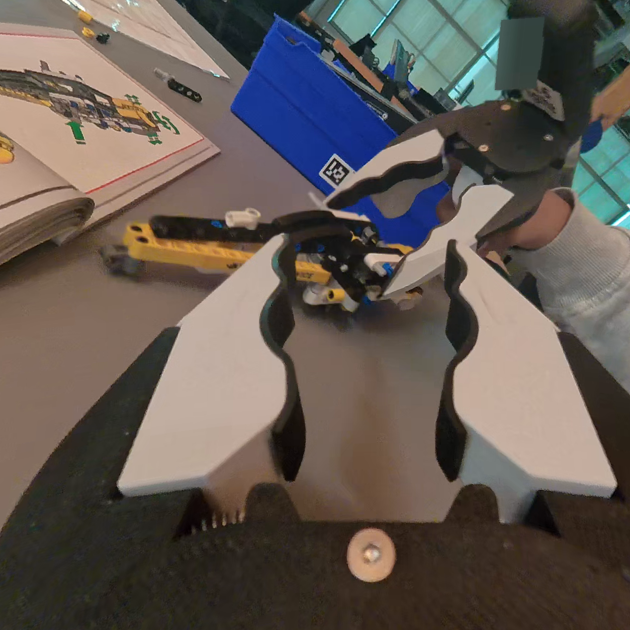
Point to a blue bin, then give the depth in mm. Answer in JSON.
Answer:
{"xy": [302, 120], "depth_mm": 408}

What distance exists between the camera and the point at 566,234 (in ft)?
0.915

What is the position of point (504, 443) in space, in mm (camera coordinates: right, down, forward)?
(32, 21, 66)

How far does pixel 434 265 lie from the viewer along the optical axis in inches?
9.09

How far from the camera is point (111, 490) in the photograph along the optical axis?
6.9 cm

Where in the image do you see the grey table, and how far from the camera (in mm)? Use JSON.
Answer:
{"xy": [26, 371], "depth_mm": 144}

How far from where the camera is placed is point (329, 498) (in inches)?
7.18

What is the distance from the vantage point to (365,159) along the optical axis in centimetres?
41.0

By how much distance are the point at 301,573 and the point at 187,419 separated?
0.114ft

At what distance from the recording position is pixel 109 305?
17.8 cm

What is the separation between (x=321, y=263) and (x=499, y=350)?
0.163 meters

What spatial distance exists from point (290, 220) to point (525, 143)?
16.2cm

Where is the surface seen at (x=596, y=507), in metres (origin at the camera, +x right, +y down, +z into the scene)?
(0.042, 0.028, 0.056)

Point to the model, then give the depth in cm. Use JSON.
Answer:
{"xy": [230, 245], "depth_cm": 20.8}

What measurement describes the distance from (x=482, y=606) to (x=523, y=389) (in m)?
0.038

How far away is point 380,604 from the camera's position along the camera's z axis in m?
0.049

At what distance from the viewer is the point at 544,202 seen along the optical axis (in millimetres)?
273

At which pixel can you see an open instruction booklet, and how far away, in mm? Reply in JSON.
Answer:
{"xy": [52, 130], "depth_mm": 221}
